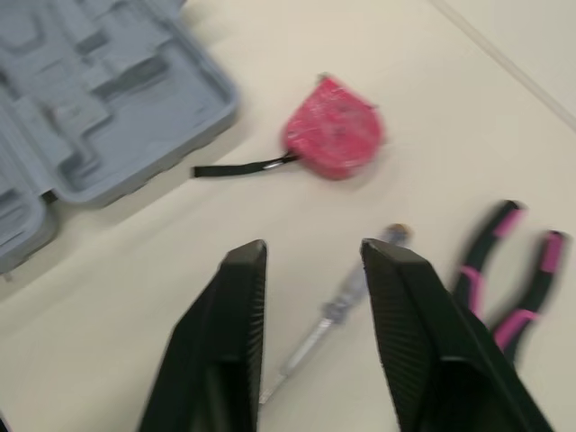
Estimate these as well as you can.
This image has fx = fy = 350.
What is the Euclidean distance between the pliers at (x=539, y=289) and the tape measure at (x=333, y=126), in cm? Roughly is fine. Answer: roughly 15 cm
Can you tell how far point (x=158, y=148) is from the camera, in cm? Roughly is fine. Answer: roughly 21 cm
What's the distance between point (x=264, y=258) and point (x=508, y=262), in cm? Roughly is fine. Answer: roughly 18 cm
